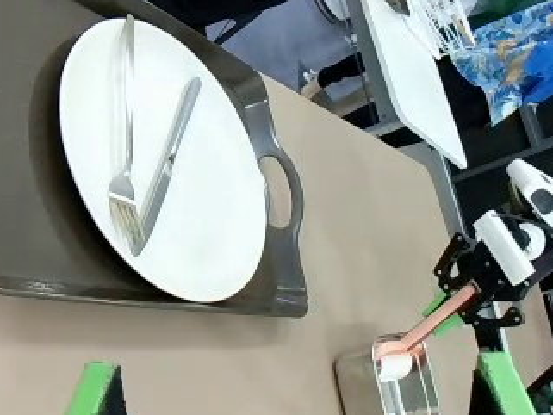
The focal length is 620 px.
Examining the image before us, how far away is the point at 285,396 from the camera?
0.587 m

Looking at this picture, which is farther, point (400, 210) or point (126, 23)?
point (400, 210)

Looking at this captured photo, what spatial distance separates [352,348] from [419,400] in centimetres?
13.2

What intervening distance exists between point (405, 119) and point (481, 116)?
1.091 m

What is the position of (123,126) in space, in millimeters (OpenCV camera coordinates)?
(-123, -65, 488)

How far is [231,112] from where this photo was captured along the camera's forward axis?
2.058 feet

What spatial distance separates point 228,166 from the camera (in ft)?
1.964

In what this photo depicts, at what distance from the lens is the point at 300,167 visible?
0.782 m

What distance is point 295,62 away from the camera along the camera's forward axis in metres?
3.207

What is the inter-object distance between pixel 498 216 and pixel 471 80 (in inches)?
70.95

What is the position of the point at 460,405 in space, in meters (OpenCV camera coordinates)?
(0.320, 0.347, 1.024)

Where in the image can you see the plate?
[204,207]

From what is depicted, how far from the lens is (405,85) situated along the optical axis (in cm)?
151.8

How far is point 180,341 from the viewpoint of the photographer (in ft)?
1.600

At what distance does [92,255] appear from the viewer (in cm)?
43.6

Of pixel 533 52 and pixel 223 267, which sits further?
pixel 533 52

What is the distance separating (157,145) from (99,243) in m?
0.112

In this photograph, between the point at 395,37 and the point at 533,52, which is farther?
the point at 533,52
